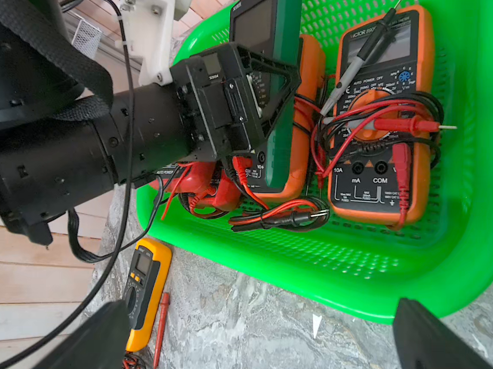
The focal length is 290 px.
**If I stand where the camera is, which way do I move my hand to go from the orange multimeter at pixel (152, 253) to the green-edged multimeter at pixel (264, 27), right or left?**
Right.

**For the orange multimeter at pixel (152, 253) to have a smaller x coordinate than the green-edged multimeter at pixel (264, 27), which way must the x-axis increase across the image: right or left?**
Right.

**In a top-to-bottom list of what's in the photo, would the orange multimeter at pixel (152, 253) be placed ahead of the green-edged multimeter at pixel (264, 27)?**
No.

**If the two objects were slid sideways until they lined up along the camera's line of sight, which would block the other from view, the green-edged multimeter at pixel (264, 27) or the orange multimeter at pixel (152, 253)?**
The green-edged multimeter.

